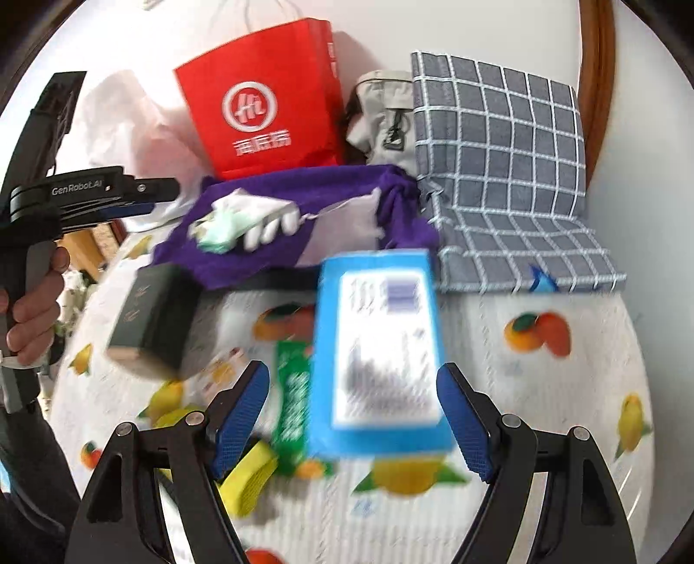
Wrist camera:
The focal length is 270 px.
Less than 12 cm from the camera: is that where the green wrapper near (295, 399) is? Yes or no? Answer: no
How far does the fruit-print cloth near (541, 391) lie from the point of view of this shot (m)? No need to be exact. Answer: 0.18 m
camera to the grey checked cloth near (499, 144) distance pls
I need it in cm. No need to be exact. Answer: 26 cm
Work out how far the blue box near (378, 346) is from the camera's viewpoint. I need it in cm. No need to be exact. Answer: 17 cm
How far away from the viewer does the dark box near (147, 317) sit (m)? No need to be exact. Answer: 0.21 m
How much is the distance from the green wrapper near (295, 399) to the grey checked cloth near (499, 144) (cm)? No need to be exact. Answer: 36 cm
